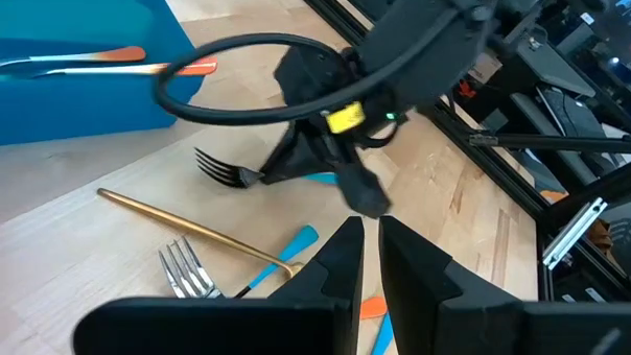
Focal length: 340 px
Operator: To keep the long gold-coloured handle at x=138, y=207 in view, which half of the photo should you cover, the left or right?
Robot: right
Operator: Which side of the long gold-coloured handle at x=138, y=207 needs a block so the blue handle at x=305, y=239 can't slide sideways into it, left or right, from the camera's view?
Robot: right
